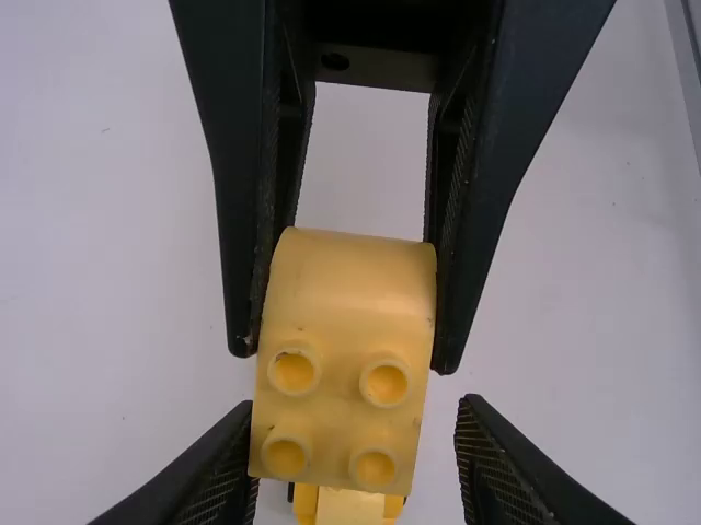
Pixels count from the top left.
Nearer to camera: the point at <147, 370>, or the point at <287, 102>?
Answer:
point at <287, 102>
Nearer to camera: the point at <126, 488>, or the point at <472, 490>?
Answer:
point at <472, 490>
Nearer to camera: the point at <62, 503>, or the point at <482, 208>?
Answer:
point at <482, 208>
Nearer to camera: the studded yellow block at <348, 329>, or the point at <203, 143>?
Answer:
studded yellow block at <348, 329>
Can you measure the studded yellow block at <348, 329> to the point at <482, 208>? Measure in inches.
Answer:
1.2
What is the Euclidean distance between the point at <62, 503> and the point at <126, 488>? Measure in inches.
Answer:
1.2
